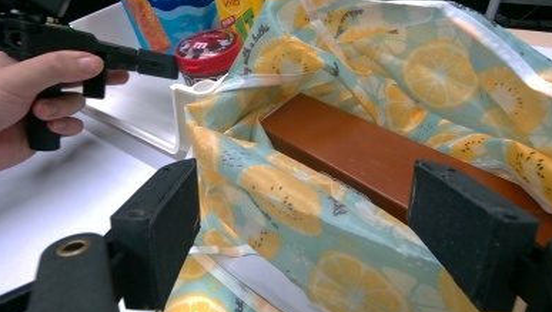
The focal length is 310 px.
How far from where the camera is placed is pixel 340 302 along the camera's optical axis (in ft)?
0.49

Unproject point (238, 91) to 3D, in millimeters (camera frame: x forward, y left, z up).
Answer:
(210, 25, 43)

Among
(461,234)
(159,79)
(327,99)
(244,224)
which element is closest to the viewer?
(461,234)

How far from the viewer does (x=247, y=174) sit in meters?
0.16

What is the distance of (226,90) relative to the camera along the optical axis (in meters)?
0.21

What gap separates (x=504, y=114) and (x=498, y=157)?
0.154 feet

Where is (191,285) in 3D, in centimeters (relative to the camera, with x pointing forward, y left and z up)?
(19.6, 5.4, -8.3)

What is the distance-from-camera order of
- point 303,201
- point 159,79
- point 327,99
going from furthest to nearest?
point 159,79 > point 327,99 > point 303,201

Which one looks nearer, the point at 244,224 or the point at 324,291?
the point at 324,291

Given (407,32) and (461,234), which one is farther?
(407,32)

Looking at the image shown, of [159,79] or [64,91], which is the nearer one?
[64,91]

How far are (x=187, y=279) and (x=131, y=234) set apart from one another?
0.498ft

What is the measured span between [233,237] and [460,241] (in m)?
0.17

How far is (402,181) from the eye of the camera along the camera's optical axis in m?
0.17

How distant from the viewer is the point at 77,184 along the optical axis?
284 mm

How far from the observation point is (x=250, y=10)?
1.054 ft

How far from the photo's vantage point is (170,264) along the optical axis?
75mm

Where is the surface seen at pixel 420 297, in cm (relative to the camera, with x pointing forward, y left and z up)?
(12.4, -5.8, -5.7)

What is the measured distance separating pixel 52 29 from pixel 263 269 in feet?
0.77

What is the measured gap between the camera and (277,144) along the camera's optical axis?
8.64 inches

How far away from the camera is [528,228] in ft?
0.21

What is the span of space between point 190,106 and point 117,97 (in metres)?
0.24
